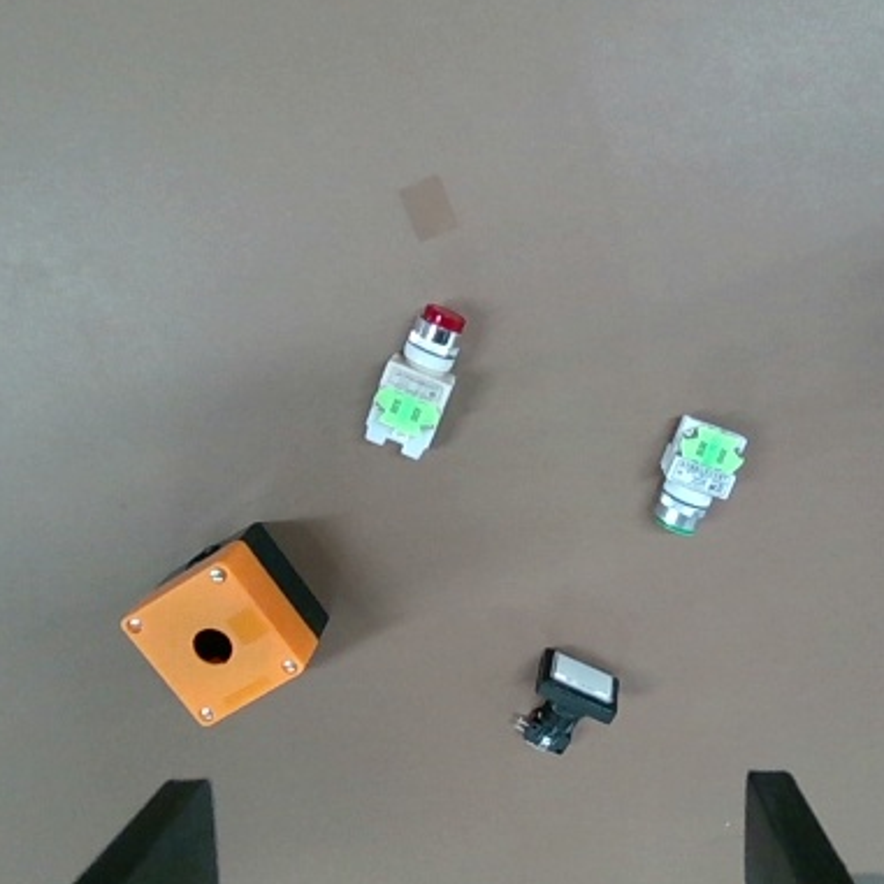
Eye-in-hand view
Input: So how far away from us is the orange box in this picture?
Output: The orange box sits about 483 millimetres away.
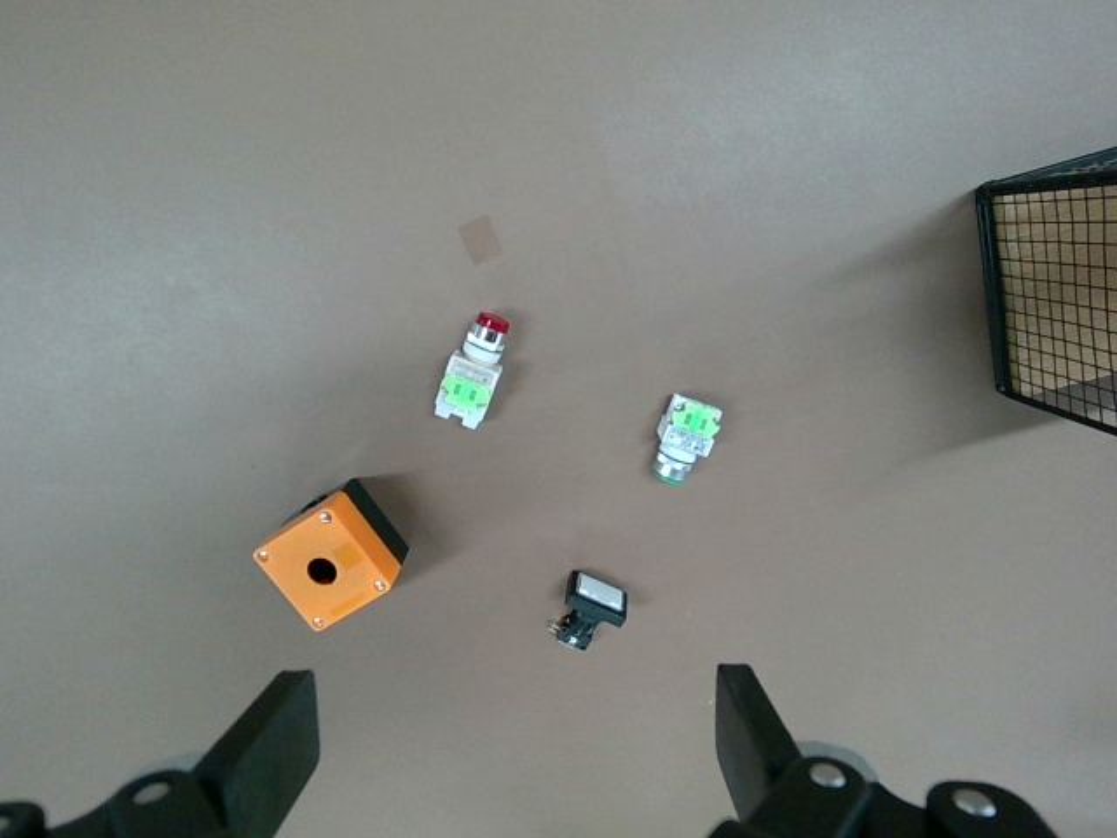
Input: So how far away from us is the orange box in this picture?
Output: The orange box sits about 484 millimetres away.
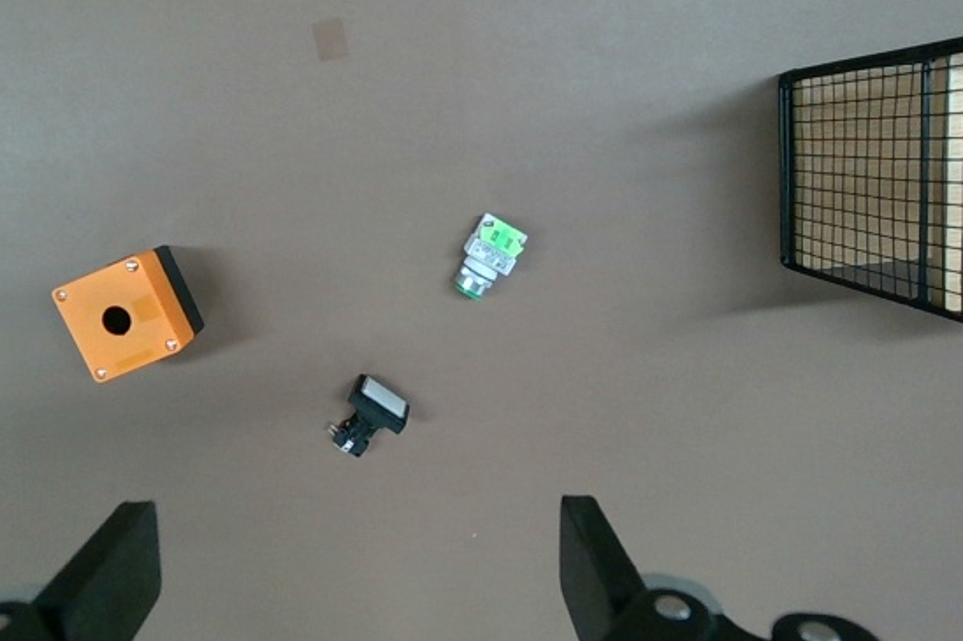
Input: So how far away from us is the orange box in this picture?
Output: The orange box sits about 500 millimetres away.
